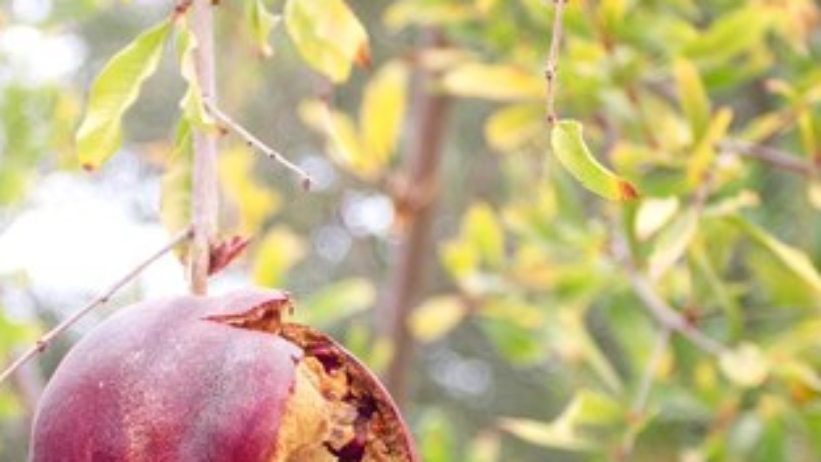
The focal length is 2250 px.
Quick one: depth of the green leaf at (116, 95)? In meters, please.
around 0.537 m

